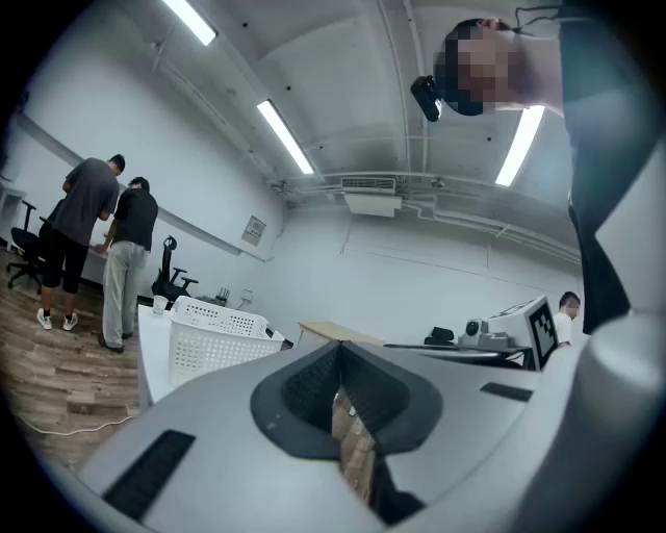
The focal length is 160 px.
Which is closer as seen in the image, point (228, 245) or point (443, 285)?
point (443, 285)

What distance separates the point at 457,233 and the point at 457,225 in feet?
0.56

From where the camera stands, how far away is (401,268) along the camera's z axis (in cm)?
249.8

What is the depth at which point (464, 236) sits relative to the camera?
2.24 metres

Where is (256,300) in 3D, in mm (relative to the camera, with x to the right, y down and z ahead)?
(-1820, 804, 3347)

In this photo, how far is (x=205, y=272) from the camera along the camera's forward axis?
2394 millimetres

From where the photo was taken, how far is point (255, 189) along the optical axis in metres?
2.90

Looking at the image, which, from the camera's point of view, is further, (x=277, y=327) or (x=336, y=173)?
(x=277, y=327)

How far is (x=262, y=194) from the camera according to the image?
3.09 meters

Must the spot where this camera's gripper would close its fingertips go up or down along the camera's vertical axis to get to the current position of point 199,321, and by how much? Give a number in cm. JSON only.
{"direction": "down", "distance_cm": 15.9}

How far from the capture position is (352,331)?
91.92 inches

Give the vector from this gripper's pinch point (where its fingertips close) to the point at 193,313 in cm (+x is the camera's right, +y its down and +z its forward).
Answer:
(-54.1, 12.8, 34.4)

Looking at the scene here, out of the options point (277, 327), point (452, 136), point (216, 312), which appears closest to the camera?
point (216, 312)

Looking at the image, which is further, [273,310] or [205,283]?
[273,310]

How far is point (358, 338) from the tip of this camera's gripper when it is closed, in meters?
2.08

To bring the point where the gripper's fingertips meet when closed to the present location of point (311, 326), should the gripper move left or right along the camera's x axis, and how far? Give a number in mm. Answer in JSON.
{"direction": "left", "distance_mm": 305}

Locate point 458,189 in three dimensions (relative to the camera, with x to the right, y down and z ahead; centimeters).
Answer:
(192.1, -118.5, 195.4)

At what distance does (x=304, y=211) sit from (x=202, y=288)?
2.75 metres

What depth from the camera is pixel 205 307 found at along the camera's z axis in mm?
489

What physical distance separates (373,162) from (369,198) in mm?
647

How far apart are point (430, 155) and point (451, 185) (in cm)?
59.2

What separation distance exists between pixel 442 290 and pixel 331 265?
196.2 centimetres

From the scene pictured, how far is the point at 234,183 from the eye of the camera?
2461 millimetres

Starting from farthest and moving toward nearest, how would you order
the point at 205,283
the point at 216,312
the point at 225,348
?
1. the point at 205,283
2. the point at 216,312
3. the point at 225,348

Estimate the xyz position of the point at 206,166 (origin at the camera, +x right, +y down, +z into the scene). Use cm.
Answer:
(-214.2, -165.4, 190.7)

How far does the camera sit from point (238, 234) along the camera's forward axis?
2.82 meters

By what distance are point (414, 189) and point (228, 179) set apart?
10.730 feet
